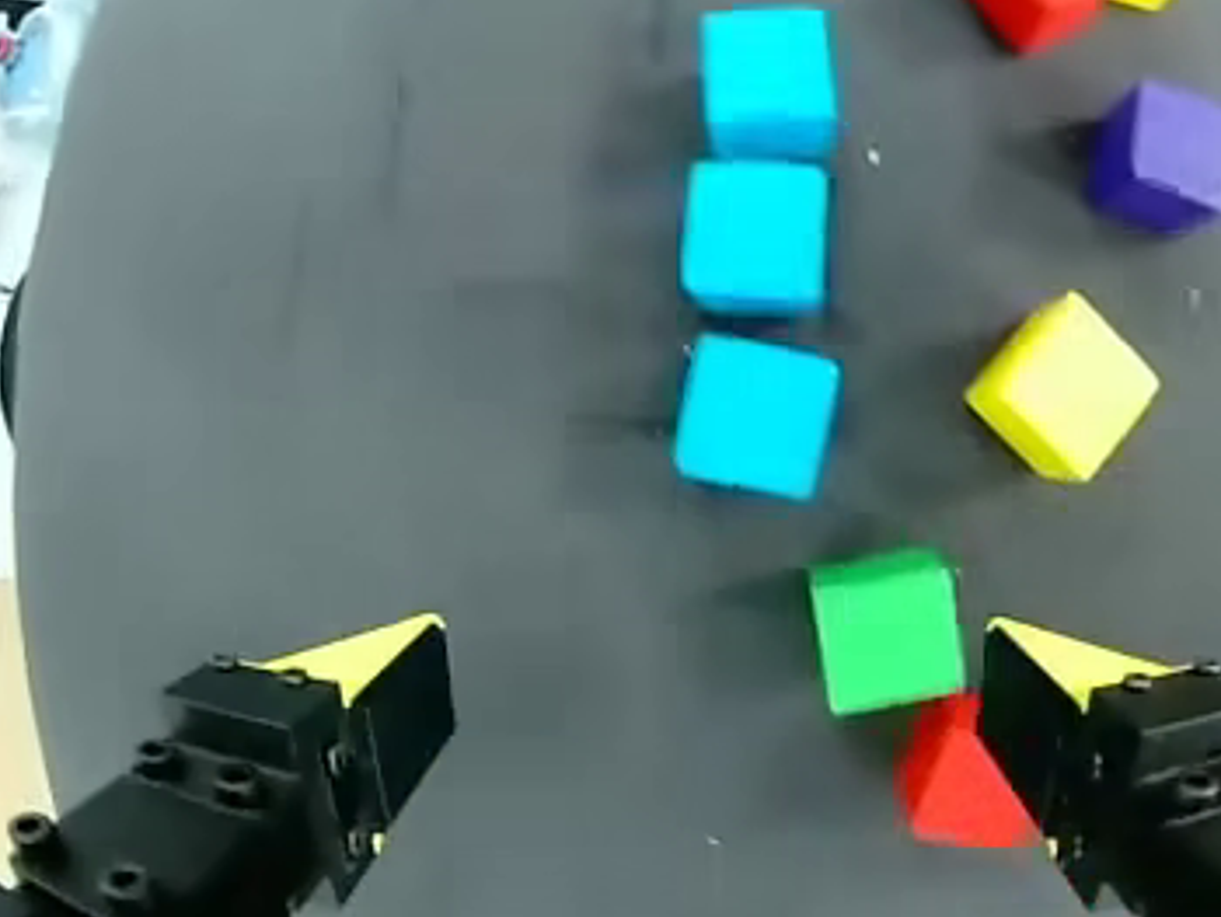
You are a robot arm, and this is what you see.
- If air were blown at the green cube at (891, 643) from the outside inward toward the photo's middle, which way would the green cube at (891, 643) be pushed, left or right?
= left
- Is the green cube at (891, 643) closest to the left or right edge of the photo?
= right
- Looking from the bottom of the picture upward, is the green cube at (891, 643) seen earlier than the blue cube at (758, 399)?
= yes
- If y grows downward from the top of the photo, does the green cube at (891, 643) have a bigger y than the blue cube at (758, 399)?
= yes
